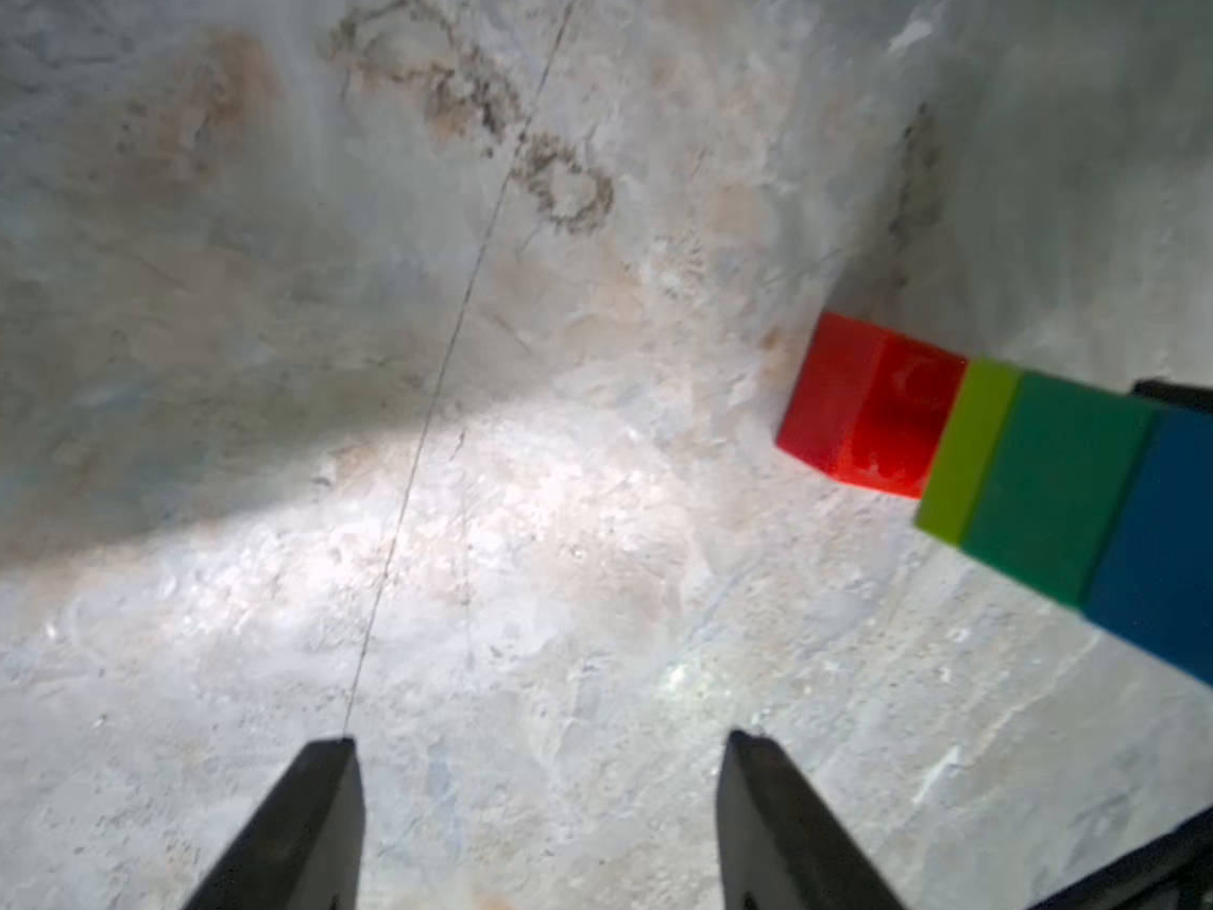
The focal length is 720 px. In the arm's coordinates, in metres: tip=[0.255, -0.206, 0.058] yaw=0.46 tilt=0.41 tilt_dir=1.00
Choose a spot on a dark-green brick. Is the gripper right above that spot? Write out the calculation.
Dark-green brick: at (1060, 490)
Spot straight below the gripper: (444, 566)
Error right in the picture ≈ 0.089 m
Error up in the picture ≈ 0.025 m
Picture right, in the arm's axes = (cos(yaw), sin(yaw)) = (cos(0.46), sin(0.46)) = (0.896, 0.444)
Picture up, in the arm's axes = (-sin(yaw), cos(yaw)) = (-0.444, 0.896)
Move = error right × picture right + error up × picture up = 0.089 × (0.896, 0.444) + 0.025 × (-0.444, 0.896) = (0.069, 0.062) m
Goal = tip + move = (0.255, -0.206) + (0.069, 0.062) = (0.324, -0.144) m
Distance to move = √(0.069² + 0.062²) = 0.093 m
Lined up (within 0.02 m)? 0.093 ≥ 0.02, so no
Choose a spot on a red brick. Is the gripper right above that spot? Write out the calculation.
Red brick: at (858, 405)
Spot straight below the gripper: (444, 566)
Error right in the picture ≈ 0.086 m
Error up in the picture ≈ 0.027 m
Picture right, in the arm's axes = (cos(yaw), sin(yaw)) = (cos(0.46), sin(0.46)) = (0.896, 0.444)
Picture up, in the arm's axes = (-sin(yaw), cos(yaw)) = (-0.444, 0.896)
Move = error right × picture right + error up × picture up = 0.086 × (0.896, 0.444) + 0.027 × (-0.444, 0.896) = (0.065, 0.062) m
Goal = tip + move = (0.255, -0.206) + (0.065, 0.062) = (0.320, -0.144) m
Distance to move = √(0.065² + 0.062²) = 0.090 m
Lined up (within 0.02 m)? 0.090 ≥ 0.02, so no
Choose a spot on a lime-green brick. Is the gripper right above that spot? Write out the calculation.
Lime-green brick: at (970, 452)
Spot straight below the gripper: (444, 566)
Error right in the picture ≈ 0.088 m
Error up in the picture ≈ 0.026 m
Picture right, in the arm's axes = (cos(yaw), sin(yaw)) = (cos(0.46), sin(0.46)) = (0.896, 0.444)
Picture up, in the arm's axes = (-sin(yaw), cos(yaw)) = (-0.444, 0.896)
Move = error right × picture right + error up × picture up = 0.088 × (0.896, 0.444) + 0.026 × (-0.444, 0.896) = (0.067, 0.062) m
Goal = tip + move = (0.255, -0.206) + (0.067, 0.062) = (0.322, -0.144) m
Distance to move = √(0.067² + 0.062²) = 0.091 m
Lined up (within 0.02 m)? 0.091 ≥ 0.02, so no
